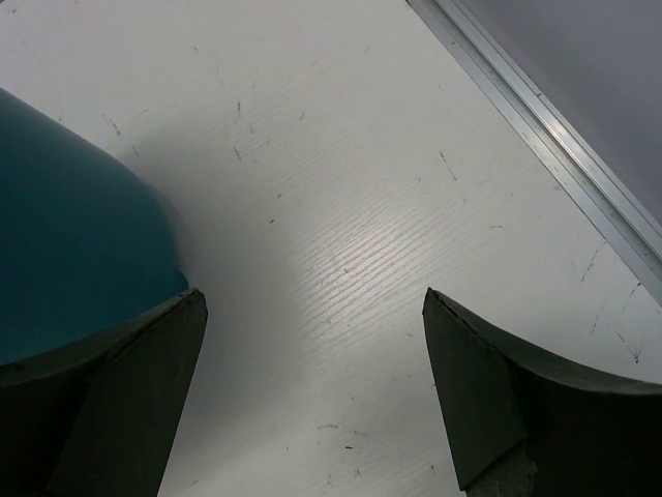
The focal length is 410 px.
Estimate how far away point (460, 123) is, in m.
0.305
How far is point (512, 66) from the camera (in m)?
0.308
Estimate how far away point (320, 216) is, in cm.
31.8
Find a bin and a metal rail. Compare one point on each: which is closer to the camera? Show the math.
Bin: at (72, 238), depth: about 20.6 cm
Metal rail: at (538, 145), depth: about 29.4 cm
Depths: 20.6 < 29.4
Answer: bin
